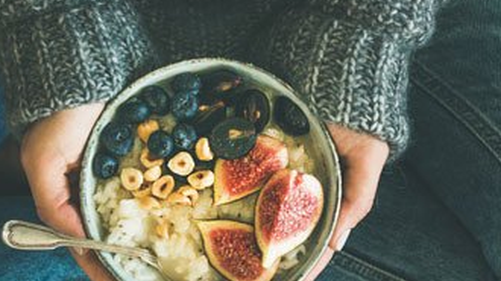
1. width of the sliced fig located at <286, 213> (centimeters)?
4 cm
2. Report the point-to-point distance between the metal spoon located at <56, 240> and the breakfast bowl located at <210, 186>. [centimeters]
10 cm
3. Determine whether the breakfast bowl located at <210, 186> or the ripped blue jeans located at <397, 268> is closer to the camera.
the breakfast bowl
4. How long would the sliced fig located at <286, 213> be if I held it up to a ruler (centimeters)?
6 cm
